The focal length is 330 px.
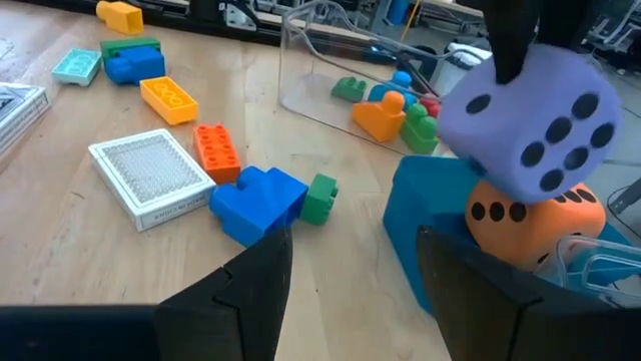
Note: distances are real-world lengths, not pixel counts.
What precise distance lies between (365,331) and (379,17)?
2578mm

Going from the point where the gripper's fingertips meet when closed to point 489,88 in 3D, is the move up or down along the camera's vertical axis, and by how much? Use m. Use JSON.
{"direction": "up", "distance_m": 0.079}

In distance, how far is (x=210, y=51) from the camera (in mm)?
502

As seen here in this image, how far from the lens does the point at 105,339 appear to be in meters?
0.034

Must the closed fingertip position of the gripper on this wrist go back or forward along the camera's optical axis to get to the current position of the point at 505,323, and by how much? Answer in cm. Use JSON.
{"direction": "back", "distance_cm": 4.8}

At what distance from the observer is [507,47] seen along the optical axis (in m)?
0.194

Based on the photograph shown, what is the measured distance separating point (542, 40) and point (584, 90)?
55 mm

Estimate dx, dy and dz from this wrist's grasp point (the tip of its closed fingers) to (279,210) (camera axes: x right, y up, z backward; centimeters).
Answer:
(-4.3, -0.3, -13.9)

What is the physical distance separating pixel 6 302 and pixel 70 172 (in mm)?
113

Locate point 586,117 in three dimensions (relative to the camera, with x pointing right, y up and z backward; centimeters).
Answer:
(15.2, 3.7, -18.3)

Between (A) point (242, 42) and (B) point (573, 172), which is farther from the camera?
(A) point (242, 42)

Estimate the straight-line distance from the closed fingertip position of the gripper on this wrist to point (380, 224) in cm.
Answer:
20.7

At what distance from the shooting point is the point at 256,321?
2.68 inches

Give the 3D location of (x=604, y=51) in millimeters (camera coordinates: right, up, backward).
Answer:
(4337, 2001, -4896)

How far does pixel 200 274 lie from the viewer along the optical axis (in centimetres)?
22.8

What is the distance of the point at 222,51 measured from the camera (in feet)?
1.682

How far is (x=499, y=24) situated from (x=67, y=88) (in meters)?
0.413

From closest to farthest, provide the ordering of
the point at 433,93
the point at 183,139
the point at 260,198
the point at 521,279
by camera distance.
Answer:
1. the point at 521,279
2. the point at 260,198
3. the point at 183,139
4. the point at 433,93

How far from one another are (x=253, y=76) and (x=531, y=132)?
0.385 metres

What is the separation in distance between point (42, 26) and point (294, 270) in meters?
0.484

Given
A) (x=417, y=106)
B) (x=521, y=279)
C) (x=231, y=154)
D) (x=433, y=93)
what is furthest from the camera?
(x=433, y=93)

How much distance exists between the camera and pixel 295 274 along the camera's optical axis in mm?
247

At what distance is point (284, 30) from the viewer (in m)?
0.366

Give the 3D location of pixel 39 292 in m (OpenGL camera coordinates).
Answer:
(-0.172, -0.067, -0.193)

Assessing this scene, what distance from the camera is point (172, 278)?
8.67 inches

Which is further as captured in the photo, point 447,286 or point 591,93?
point 591,93

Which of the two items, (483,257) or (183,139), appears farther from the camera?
(183,139)
